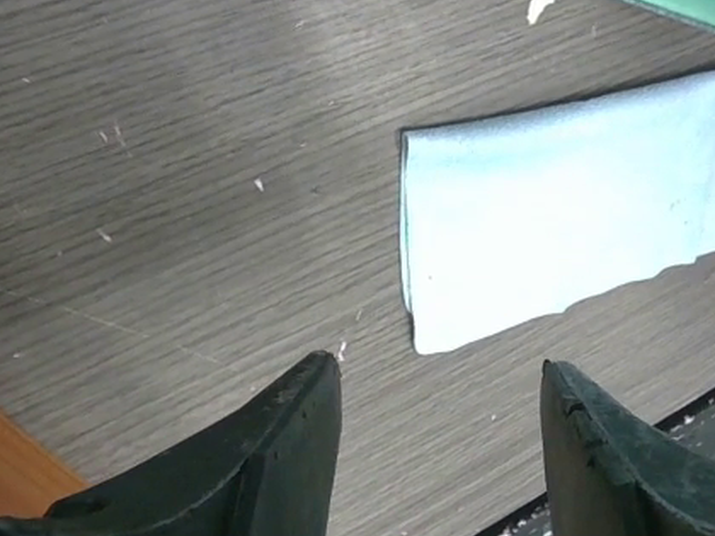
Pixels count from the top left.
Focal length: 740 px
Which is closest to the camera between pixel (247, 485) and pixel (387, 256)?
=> pixel (247, 485)
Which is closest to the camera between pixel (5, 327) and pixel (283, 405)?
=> pixel (283, 405)
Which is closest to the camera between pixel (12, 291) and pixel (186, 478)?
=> pixel (186, 478)
